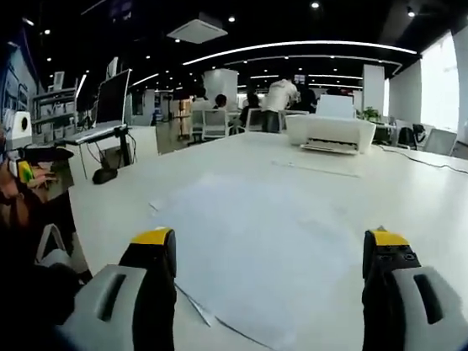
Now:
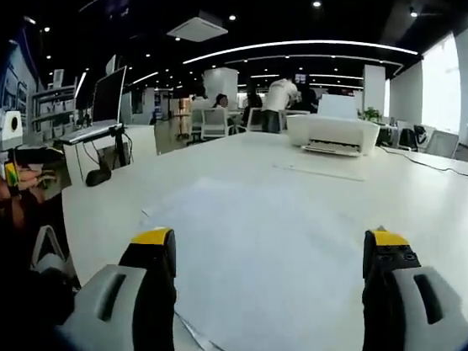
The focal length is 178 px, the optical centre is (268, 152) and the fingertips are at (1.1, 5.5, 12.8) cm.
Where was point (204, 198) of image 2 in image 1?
[206, 194]
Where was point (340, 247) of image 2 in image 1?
[337, 240]
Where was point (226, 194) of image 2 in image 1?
[228, 190]
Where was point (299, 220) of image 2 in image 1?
[298, 213]
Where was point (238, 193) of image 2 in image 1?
[239, 189]
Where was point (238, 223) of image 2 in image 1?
[239, 216]
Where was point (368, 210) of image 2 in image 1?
[365, 206]
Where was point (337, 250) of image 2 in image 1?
[333, 243]
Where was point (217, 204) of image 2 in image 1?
[219, 199]
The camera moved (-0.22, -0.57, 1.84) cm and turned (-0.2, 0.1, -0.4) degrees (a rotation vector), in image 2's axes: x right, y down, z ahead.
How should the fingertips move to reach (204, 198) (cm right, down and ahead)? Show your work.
Same point in image 1: (206, 194)
Lens distortion: small
Corrected for the turn = (206, 194) rotated by (0.2, -0.1, 0.4) degrees = (205, 193)
Disparity in y = 193 - 198 = -5 px, too small to triangulate
Estimated depth: about 34.3 cm
Right of the camera: about -13.5 cm
Down from the camera: about 9.5 cm
From the fingertips = (right, down, depth) - fingertips = (-13.5, 9.5, 34.3) - (1.1, 5.5, 12.8) = (-14.6, 4.0, 21.5) cm
Between the fingers? no
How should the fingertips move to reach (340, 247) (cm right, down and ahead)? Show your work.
Same point in image 1: (337, 240)
Lens distortion: too large to triangulate
Estimated depth: about 21.5 cm
Right of the camera: about 10.3 cm
Down from the camera: about 13.7 cm
From the fingertips = (right, down, depth) - fingertips = (10.3, 13.7, 21.5) - (1.1, 5.5, 12.8) = (9.2, 8.2, 8.7) cm
Between the fingers? no
